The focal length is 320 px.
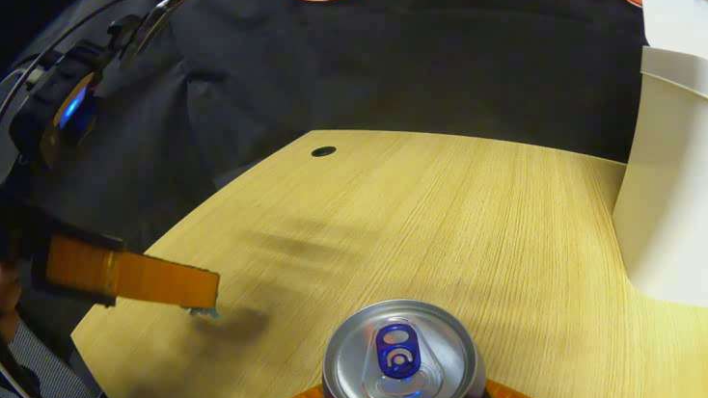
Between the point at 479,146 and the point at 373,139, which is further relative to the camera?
the point at 373,139

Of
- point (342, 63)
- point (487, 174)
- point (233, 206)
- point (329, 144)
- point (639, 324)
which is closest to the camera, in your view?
point (639, 324)

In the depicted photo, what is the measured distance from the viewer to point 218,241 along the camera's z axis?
1.483ft

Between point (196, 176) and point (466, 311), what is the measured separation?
0.78 meters

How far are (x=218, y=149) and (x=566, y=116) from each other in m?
0.81

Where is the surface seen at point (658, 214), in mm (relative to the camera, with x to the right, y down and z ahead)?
(287, -3, 189)

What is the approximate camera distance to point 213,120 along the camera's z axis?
28.82 inches

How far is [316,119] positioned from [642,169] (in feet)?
2.33

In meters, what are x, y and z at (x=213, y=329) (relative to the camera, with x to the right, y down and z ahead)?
(-0.168, 0.157, 0.299)

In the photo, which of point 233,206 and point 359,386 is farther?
point 233,206

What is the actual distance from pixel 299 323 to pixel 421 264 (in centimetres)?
14.9

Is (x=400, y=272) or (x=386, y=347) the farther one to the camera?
(x=400, y=272)

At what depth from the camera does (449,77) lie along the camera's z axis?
531 millimetres

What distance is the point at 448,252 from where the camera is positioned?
33.4 cm

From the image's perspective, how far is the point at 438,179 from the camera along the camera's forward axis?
479mm

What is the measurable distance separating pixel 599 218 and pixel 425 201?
25.6 cm

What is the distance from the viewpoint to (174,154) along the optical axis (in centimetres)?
73.6

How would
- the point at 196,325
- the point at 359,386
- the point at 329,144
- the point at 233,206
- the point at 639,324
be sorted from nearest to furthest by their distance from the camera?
the point at 359,386
the point at 639,324
the point at 196,325
the point at 233,206
the point at 329,144

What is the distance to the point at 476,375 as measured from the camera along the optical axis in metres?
0.09

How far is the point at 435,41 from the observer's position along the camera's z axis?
0.48 m

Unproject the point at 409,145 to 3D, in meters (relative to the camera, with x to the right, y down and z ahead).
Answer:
(0.109, -0.125, 0.617)

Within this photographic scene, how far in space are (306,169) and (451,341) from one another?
0.54 metres

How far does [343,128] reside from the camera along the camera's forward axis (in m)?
0.77
